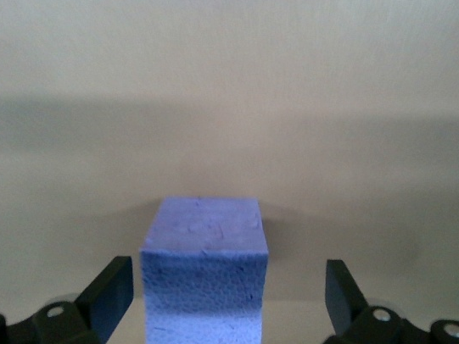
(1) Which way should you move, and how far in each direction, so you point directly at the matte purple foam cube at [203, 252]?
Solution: left: 1.1 cm; up: 1.9 cm
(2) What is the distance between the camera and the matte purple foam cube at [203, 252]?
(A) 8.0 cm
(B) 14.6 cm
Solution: B
